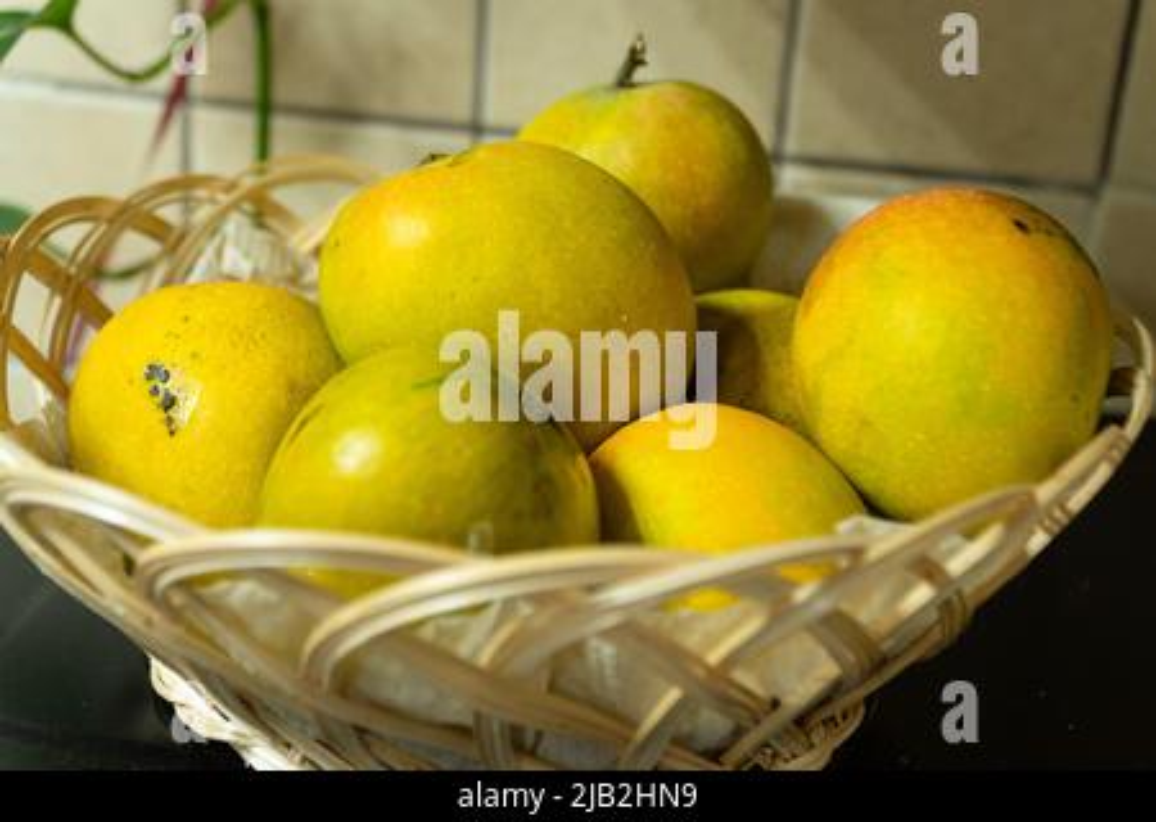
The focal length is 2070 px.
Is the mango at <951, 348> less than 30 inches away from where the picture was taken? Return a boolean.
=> true
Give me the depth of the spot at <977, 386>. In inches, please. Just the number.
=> 21.3
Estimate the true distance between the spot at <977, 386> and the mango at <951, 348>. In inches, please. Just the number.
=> 0.5
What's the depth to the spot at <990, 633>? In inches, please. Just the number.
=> 25.0
